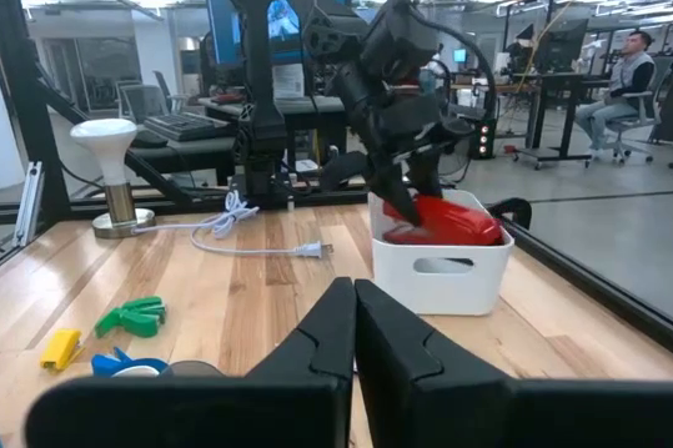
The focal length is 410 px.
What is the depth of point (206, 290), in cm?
48.3
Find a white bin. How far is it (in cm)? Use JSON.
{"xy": [437, 286], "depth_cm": 40.2}
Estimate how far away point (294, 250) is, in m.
0.57
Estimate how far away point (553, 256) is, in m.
0.52
